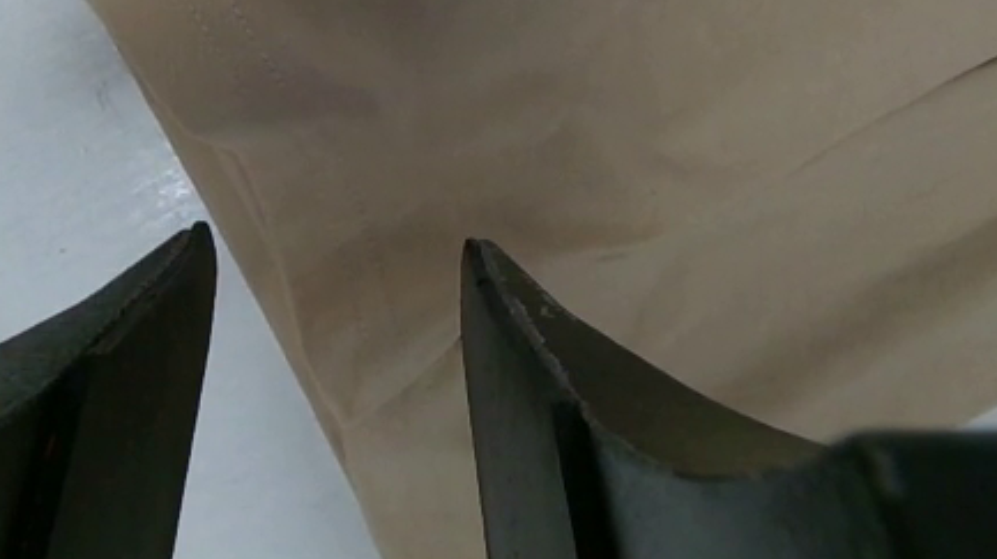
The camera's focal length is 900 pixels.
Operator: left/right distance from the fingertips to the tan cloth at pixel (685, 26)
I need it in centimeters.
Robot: Right 7.8 cm
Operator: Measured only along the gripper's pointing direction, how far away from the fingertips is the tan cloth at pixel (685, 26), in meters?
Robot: 0.076 m
